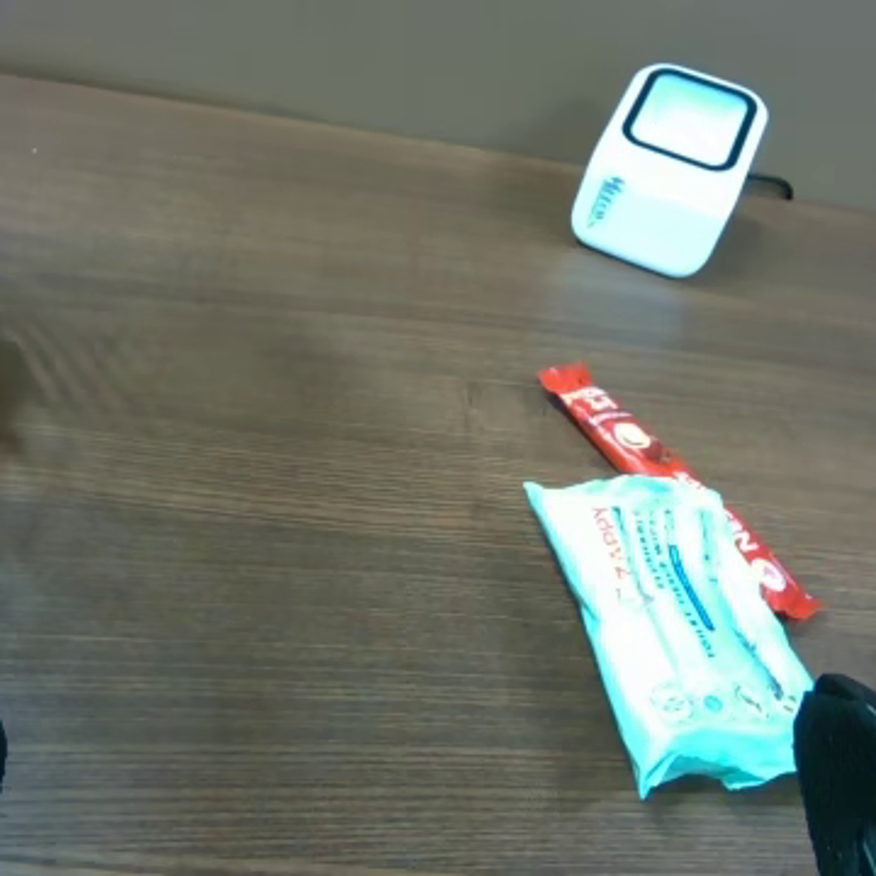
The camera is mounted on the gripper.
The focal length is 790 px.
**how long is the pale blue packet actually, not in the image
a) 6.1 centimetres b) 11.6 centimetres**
b) 11.6 centimetres

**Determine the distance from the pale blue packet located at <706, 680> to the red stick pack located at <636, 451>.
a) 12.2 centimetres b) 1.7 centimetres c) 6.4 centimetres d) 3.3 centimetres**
a) 12.2 centimetres

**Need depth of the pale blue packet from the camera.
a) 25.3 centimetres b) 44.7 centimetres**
a) 25.3 centimetres

